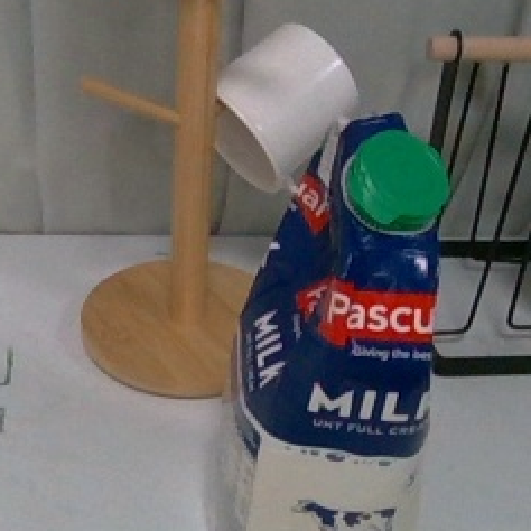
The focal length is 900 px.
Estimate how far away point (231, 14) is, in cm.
52.5
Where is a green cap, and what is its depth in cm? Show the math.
Location: (395, 180)
Edge pixels: (346, 181), (446, 181)
Size in the image = 446 - 346 = 100 px
Real size ≈ 3.1 cm
Depth = focal length * real size / size in the image = 900 * 3.1 / 100 = 27.9 cm
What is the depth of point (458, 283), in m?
0.59
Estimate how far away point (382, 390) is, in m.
0.29
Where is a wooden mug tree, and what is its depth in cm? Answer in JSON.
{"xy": [157, 325], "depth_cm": 52.5}
